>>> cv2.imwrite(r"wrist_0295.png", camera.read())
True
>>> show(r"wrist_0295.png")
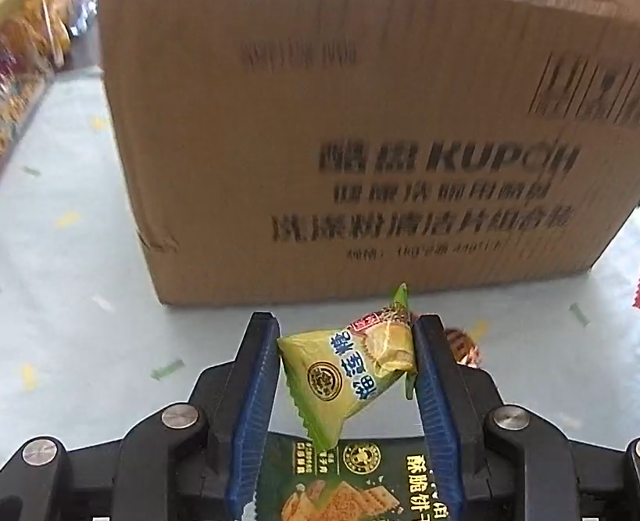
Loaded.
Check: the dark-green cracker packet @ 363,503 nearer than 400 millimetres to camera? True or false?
True

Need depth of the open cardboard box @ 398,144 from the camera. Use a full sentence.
The open cardboard box @ 398,144 is at a depth of 152 millimetres.

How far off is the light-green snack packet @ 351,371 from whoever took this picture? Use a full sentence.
The distance between the lens and the light-green snack packet @ 351,371 is 109 millimetres.

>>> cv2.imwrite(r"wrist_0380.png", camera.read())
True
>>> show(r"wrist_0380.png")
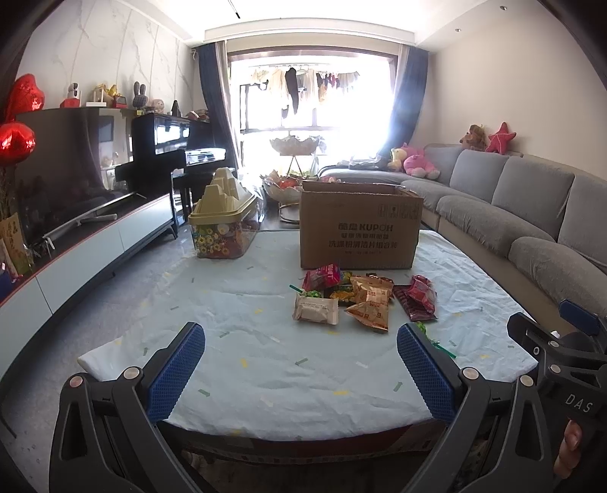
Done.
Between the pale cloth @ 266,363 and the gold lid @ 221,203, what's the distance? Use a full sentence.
From the pale cloth @ 266,363 to the gold lid @ 221,203 it is 339 millimetres.

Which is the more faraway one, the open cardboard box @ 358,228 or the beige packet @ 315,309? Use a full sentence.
Comparing the beige packet @ 315,309 and the open cardboard box @ 358,228, the more distant object is the open cardboard box.

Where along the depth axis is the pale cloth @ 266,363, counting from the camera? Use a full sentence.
The pale cloth @ 266,363 sits 248 millimetres from the camera.

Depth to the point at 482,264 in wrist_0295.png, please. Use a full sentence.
The point at 482,264 in wrist_0295.png sits 216 millimetres from the camera.

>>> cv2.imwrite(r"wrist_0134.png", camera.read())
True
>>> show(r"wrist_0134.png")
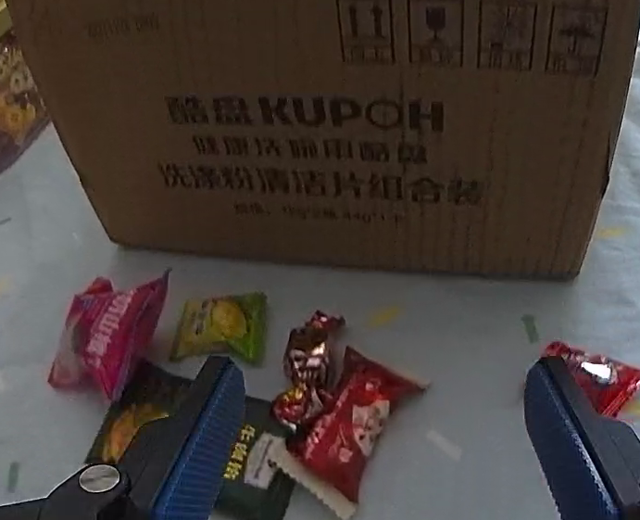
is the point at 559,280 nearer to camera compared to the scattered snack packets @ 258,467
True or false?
False

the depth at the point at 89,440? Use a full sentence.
Along the camera's viewing axis, the point at 89,440 is 221 millimetres out.

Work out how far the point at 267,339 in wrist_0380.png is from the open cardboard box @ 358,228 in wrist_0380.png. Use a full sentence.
The Euclidean distance from the point at 267,339 in wrist_0380.png to the open cardboard box @ 358,228 in wrist_0380.png measures 248 millimetres.

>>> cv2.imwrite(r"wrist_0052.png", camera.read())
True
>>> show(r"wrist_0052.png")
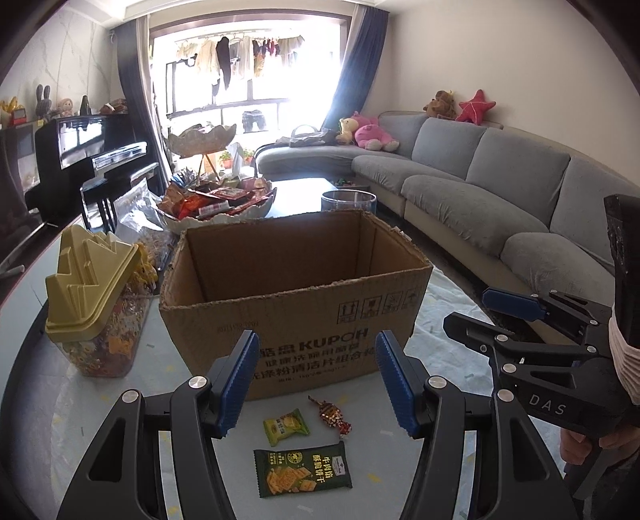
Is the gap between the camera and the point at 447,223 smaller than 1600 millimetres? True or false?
True

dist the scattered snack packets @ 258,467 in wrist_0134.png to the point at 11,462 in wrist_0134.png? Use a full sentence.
The vector from the scattered snack packets @ 258,467 in wrist_0134.png to the point at 11,462 in wrist_0134.png has a length of 119 millimetres.

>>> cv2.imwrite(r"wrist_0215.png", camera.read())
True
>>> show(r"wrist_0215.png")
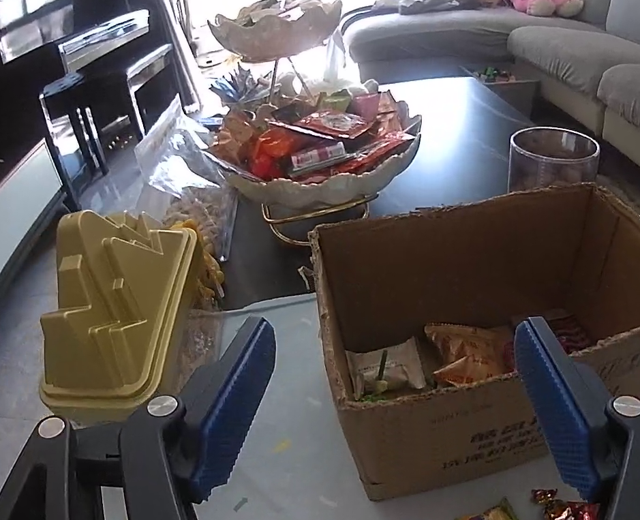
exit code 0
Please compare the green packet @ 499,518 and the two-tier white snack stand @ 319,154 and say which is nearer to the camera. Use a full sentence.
Comparing the green packet @ 499,518 with the two-tier white snack stand @ 319,154, the nearer to the camera is the green packet.

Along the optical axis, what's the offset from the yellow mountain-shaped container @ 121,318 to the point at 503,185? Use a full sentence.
The distance from the camera to the point at 503,185 exceeds that to the yellow mountain-shaped container @ 121,318 by 275 millimetres.

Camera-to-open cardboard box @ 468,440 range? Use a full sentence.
The open cardboard box @ 468,440 is at a depth of 212 millimetres.

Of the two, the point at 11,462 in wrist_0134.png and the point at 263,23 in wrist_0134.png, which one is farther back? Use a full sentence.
Of the two, the point at 11,462 in wrist_0134.png and the point at 263,23 in wrist_0134.png, the farther is the point at 11,462 in wrist_0134.png.

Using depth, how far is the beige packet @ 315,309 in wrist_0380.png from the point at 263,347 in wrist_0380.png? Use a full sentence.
From the beige packet @ 315,309 in wrist_0380.png to the point at 263,347 in wrist_0380.png it is 87 millimetres.

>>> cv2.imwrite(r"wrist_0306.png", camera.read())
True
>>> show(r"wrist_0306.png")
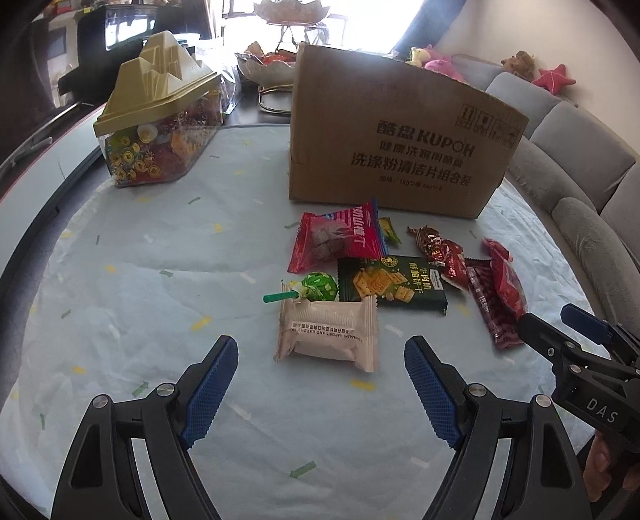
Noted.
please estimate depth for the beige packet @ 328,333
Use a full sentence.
The camera depth at the beige packet @ 328,333 is 139 millimetres.

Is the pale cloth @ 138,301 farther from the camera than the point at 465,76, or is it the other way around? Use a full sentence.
Looking at the pale cloth @ 138,301 and the point at 465,76, the one further back is the point at 465,76.

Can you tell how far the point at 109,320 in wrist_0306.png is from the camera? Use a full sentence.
In camera coordinates, the point at 109,320 in wrist_0306.png has a depth of 140 millimetres.

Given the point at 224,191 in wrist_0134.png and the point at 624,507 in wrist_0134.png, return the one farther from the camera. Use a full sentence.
Of the point at 224,191 in wrist_0134.png and the point at 624,507 in wrist_0134.png, the one sitting further away is the point at 224,191 in wrist_0134.png.

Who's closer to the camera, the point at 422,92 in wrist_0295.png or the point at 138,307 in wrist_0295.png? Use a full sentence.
Of the two, the point at 422,92 in wrist_0295.png and the point at 138,307 in wrist_0295.png, the one nearest the camera is the point at 422,92 in wrist_0295.png.

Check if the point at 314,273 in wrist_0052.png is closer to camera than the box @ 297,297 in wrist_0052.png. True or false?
False

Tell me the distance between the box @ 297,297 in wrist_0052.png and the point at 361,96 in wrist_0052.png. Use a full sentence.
The actual distance between the box @ 297,297 in wrist_0052.png and the point at 361,96 in wrist_0052.png is close to 2954 millimetres.

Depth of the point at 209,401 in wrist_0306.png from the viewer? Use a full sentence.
The point at 209,401 in wrist_0306.png appears at a camera distance of 76 millimetres.

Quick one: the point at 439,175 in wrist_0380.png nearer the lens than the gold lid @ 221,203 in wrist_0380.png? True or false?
False

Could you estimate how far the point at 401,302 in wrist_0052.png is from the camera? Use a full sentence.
Seen from the camera, the point at 401,302 in wrist_0052.png lies at a depth of 210 millimetres.

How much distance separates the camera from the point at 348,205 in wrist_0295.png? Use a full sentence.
The photo places the point at 348,205 in wrist_0295.png at a depth of 172 millimetres.

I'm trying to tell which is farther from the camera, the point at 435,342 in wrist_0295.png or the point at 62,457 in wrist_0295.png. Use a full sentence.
Looking at the point at 435,342 in wrist_0295.png and the point at 62,457 in wrist_0295.png, the one further back is the point at 435,342 in wrist_0295.png.

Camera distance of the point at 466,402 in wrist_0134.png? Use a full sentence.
From the look of it, the point at 466,402 in wrist_0134.png is 209 millimetres from the camera.

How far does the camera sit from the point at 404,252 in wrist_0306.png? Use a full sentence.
Relative to the camera, the point at 404,252 in wrist_0306.png sits at a depth of 222 millimetres.

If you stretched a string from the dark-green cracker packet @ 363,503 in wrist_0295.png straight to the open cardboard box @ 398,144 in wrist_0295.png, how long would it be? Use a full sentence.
Going straight from the dark-green cracker packet @ 363,503 in wrist_0295.png to the open cardboard box @ 398,144 in wrist_0295.png covers 128 millimetres.

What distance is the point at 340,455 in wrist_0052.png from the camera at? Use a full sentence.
The estimated depth of the point at 340,455 in wrist_0052.png from the camera is 186 millimetres.

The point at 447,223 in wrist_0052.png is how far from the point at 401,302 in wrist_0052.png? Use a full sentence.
The distance separating the point at 401,302 in wrist_0052.png and the point at 447,223 in wrist_0052.png is roughly 943 millimetres.

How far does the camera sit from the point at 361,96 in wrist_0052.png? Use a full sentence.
The range from the camera to the point at 361,96 in wrist_0052.png is 2256 millimetres.

